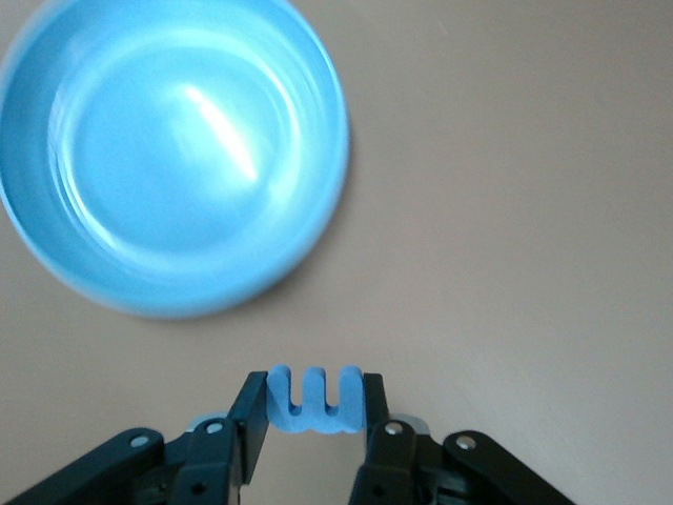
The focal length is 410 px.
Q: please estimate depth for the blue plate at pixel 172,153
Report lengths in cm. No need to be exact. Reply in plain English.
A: The distance from the camera to the blue plate at pixel 172,153 is 24 centimeters.
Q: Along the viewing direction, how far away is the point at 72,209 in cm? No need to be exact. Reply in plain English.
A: The point at 72,209 appears at a camera distance of 24 centimeters.
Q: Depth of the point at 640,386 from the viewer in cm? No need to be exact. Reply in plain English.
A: The depth at the point at 640,386 is 25 centimeters.
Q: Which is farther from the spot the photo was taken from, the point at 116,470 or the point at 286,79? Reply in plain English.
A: Between the point at 116,470 and the point at 286,79, the object deeper in the scene is the point at 286,79.
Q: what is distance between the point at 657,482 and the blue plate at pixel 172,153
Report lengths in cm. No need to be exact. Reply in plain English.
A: Measured in 3D, the distance from the point at 657,482 to the blue plate at pixel 172,153 is 35 centimeters.
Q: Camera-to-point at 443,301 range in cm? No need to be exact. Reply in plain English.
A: The point at 443,301 appears at a camera distance of 25 centimeters.
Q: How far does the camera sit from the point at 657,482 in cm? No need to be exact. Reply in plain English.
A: The point at 657,482 lies at roughly 24 centimeters from the camera.
